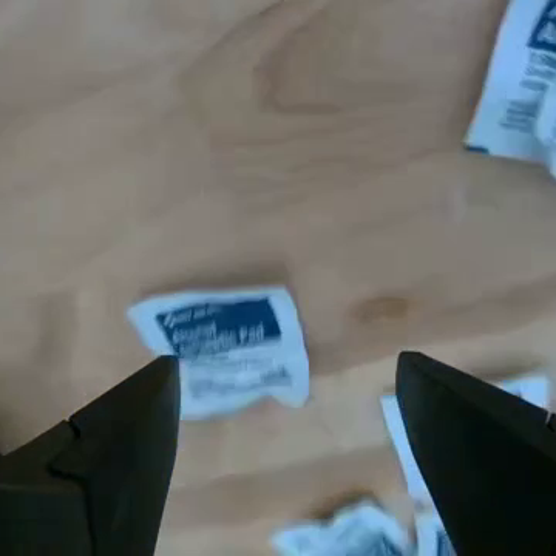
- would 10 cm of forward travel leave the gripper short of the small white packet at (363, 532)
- no
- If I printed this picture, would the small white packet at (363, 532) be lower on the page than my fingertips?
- yes
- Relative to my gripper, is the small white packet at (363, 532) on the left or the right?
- right
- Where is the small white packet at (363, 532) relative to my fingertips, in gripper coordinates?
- right: 4.0 cm; down: 10.9 cm; forward: 5.9 cm
